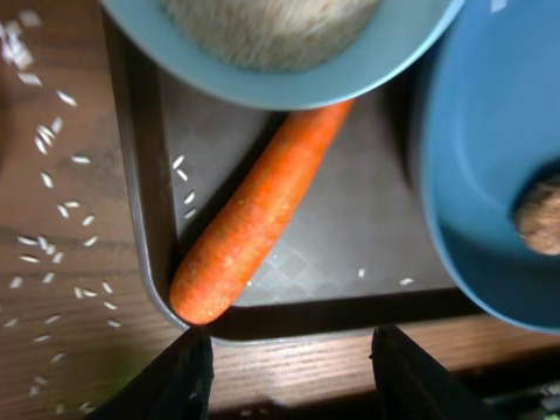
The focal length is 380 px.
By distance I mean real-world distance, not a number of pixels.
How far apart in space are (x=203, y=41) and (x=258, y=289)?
0.392 feet

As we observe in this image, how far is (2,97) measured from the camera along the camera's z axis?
0.491ft

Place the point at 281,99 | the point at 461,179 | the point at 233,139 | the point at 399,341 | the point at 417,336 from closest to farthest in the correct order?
the point at 399,341 → the point at 281,99 → the point at 233,139 → the point at 461,179 → the point at 417,336

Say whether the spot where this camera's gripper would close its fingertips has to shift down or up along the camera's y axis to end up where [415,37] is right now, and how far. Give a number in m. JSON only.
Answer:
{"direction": "up", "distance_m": 0.090}

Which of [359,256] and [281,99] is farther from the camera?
[359,256]

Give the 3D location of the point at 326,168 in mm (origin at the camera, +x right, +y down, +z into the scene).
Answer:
(22, -20, 179)

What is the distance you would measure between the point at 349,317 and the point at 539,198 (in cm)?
11.6

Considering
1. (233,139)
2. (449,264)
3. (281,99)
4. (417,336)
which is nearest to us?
(281,99)

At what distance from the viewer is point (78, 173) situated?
16.5 centimetres

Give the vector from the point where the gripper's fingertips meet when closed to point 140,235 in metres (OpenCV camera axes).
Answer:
(-0.062, -0.023, 0.068)

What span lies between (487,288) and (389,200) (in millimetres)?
60

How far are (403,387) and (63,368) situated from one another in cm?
19.1

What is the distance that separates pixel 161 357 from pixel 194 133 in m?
0.110

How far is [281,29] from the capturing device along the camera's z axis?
0.485 feet

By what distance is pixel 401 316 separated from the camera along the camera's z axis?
0.217 meters

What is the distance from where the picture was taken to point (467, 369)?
244 mm

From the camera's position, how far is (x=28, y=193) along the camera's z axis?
16.5cm

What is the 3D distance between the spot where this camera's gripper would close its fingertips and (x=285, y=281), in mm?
103

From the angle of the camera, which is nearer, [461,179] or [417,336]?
[461,179]

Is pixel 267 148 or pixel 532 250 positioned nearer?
pixel 267 148

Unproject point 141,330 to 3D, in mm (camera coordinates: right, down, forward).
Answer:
(-71, 62, 197)

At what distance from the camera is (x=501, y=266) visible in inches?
7.53

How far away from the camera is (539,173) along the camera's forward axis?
0.195 m

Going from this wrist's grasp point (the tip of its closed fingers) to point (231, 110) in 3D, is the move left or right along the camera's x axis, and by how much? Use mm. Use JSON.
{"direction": "left", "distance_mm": 23}

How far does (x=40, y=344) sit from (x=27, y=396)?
1.35 inches

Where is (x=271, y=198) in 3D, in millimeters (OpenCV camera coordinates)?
(-3, -5, 158)

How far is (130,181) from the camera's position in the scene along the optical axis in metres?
0.160
